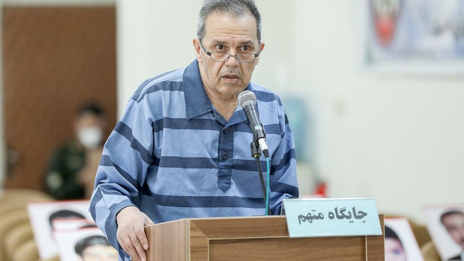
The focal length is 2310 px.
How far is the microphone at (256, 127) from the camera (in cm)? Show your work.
Opposite edges: (246, 90), (264, 156)
True size parallel to the image plane ≈ 18.7 cm
Apparent size = √((264 − 246)² + (156 − 90)²) = 68 px
Depth = focal length × true size ÷ apparent size = 2310 × 18.7 ÷ 68 = 635.2 cm
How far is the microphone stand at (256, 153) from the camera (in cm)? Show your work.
Opposite edges: (253, 136), (270, 213)
True size parallel to the image plane ≈ 21.2 cm
Apparent size = √((270 − 253)² + (213 − 136)²) = 79 px
Depth = focal length × true size ÷ apparent size = 2310 × 21.2 ÷ 79 = 619.9 cm
